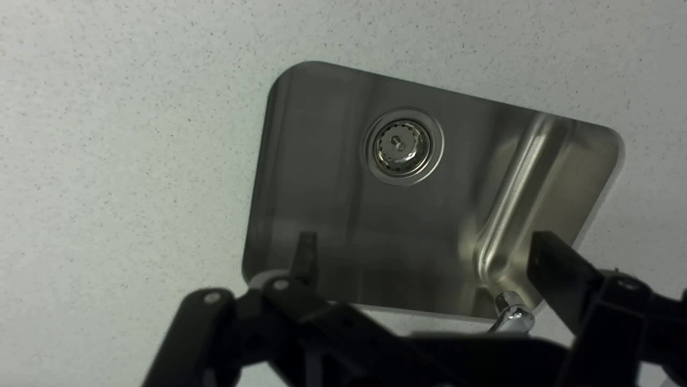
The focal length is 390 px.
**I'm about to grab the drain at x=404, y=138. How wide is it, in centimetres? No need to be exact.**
11 cm.

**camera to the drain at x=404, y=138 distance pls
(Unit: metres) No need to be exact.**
0.57 m.

